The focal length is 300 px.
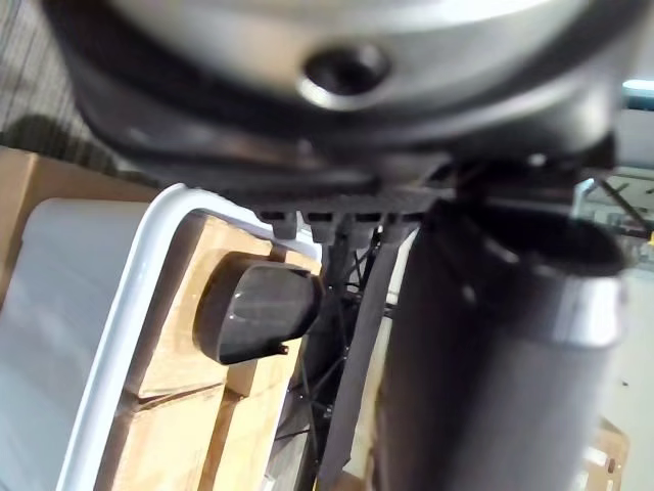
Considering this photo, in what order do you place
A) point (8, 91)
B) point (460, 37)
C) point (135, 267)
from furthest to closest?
point (8, 91) → point (135, 267) → point (460, 37)

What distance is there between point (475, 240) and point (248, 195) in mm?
47

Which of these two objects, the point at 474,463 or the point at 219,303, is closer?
the point at 474,463

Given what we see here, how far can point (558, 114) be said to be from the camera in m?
0.047

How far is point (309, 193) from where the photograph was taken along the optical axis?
6.5 centimetres

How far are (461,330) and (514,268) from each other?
13 millimetres

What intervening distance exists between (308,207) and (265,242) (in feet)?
1.245

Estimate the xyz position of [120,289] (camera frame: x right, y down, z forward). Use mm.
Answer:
(-213, 26, 296)

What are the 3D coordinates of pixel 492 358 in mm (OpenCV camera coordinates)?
(23, 14, 47)

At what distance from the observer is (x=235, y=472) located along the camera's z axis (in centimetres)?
54.9

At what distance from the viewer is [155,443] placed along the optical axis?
370 mm

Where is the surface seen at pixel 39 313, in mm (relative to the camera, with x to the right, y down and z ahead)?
(-368, 61, 372)

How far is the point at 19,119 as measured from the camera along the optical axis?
22.08 inches

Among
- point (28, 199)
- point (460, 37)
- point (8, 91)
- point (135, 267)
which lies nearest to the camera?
point (460, 37)

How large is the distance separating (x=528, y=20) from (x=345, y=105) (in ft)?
0.085

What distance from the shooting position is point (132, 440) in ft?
1.107

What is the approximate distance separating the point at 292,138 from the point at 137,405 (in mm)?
398

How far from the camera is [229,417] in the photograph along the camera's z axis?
503 mm

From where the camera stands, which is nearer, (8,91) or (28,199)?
(28,199)

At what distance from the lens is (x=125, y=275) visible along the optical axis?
0.296 meters

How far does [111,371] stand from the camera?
306 mm

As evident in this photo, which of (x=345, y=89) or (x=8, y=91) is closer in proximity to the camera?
(x=345, y=89)

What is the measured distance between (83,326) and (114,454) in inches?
5.72
